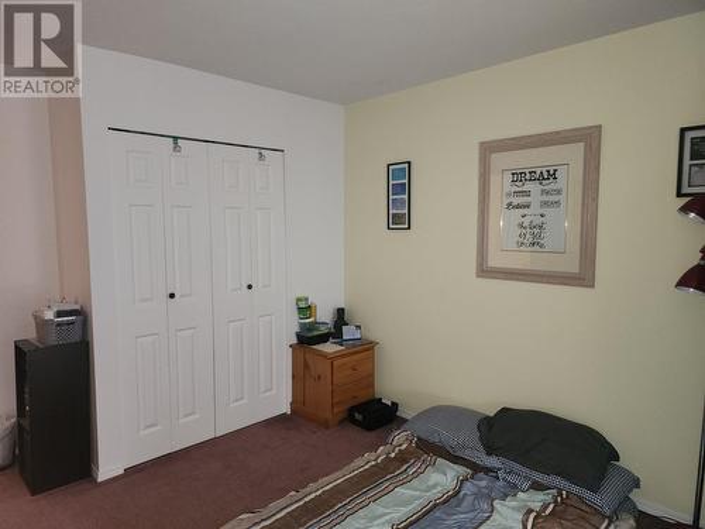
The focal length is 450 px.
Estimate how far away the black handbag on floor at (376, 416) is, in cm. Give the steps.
Edges: (350, 422), (398, 405)
True span ≈ 39.4 cm
Span in pixels = sqrt((398 - 350)^2 + (422 - 405)^2) = 51 px
Depth = focal length * true span / span in pixels = 450 * 39.4 / 51 = 347.6 cm
